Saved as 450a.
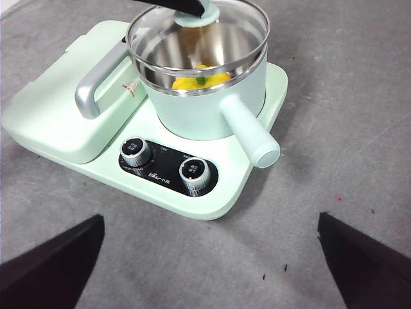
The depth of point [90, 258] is 0.111 meters.
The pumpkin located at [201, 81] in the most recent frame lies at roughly 0.298 meters from the camera.
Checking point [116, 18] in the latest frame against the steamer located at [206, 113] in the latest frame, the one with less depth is the steamer located at [206, 113] in the latest frame.
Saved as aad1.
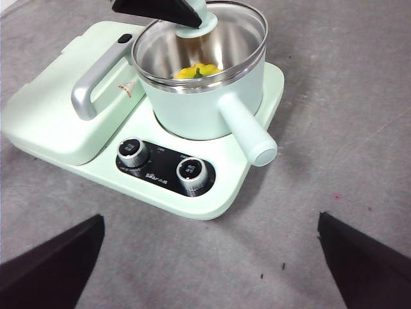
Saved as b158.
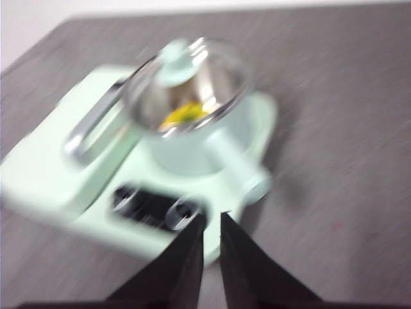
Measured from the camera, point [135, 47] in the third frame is 0.744 meters away.
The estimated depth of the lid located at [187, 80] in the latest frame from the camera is 0.361 meters.
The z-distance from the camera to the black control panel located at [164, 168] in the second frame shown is 0.347 meters.
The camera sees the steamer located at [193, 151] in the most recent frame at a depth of 0.325 meters.
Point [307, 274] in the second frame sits 0.310 meters from the camera.
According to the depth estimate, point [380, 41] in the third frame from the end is 0.497 meters from the camera.
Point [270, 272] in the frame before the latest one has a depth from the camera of 0.316 meters.
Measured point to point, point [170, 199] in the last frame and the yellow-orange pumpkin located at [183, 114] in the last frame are 0.108 meters apart.
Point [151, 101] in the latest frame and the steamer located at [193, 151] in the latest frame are 0.095 meters apart.
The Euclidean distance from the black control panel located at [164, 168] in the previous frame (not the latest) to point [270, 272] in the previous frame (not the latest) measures 0.167 meters.
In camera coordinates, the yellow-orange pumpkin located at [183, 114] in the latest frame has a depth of 0.369 meters.
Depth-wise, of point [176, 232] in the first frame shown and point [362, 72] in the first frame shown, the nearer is point [176, 232] in the first frame shown.
